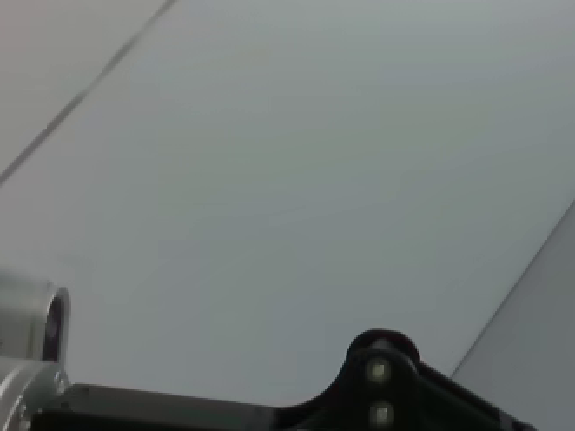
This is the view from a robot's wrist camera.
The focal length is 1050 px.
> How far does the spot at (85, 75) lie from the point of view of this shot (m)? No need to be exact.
0.70 meters
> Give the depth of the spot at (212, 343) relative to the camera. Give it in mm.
751 millimeters
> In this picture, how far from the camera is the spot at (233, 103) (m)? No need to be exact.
0.75 meters
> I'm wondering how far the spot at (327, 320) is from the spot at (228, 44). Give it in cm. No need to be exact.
22 centimeters
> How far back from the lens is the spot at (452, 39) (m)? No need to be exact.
0.85 meters
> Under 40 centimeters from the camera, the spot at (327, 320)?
No
